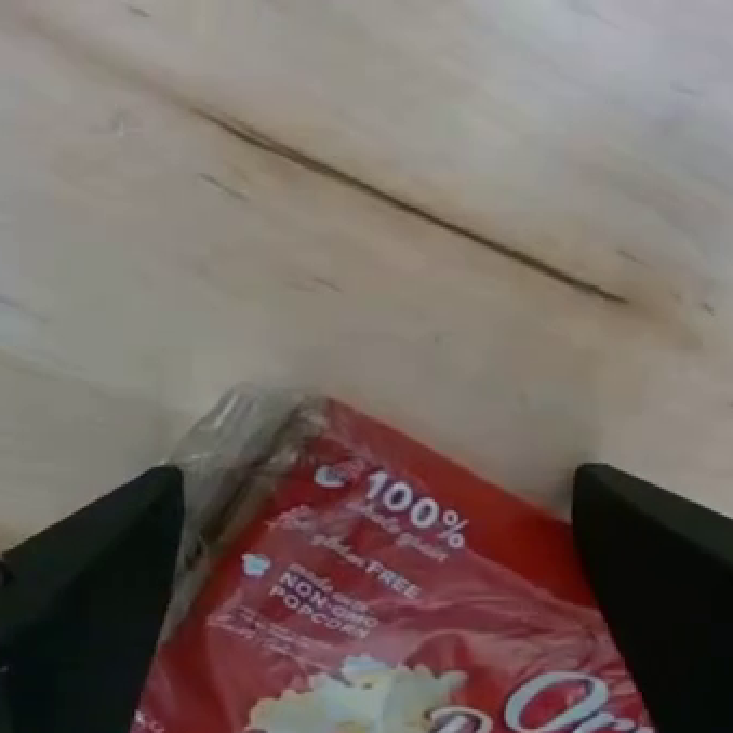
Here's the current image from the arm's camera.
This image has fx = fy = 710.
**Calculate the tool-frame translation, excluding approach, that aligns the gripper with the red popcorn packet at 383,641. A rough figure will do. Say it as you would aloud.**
Left zero centimetres, then down two centimetres

